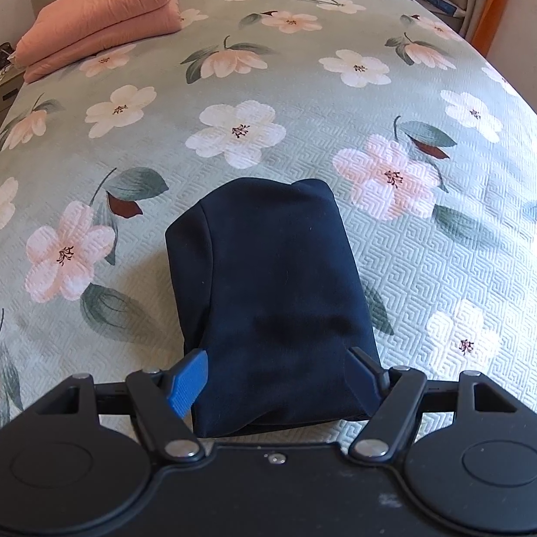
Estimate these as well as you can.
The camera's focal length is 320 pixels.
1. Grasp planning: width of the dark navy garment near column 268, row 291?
Approximately 25.4 centimetres.
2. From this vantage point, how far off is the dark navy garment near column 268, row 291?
Looks like 43.4 centimetres.
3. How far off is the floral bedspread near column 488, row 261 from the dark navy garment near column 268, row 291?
I get 42.6 centimetres.
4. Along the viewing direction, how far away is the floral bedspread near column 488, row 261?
Depth: 52.6 centimetres.
